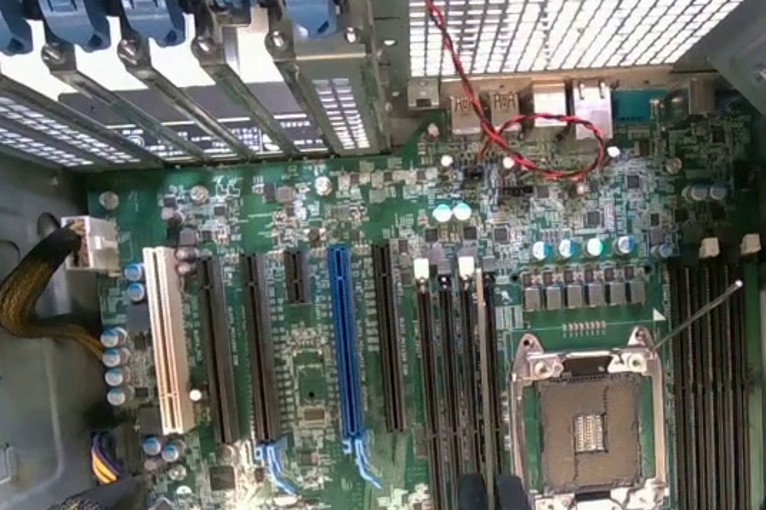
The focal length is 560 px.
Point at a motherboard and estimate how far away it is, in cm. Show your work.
Pixel: (346, 336)
Edges: (106, 363), (758, 328)
Span in the image = sqrt((758 - 106)**2 + (363 - 328)**2) = 653 px
Physical span ~ 32.0 cm
Depth = focal length * physical span / span in the image = 560 * 32.0 / 653 = 27.4 cm
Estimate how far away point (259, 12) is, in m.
0.156
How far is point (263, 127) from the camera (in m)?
0.221
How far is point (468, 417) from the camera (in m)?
0.278
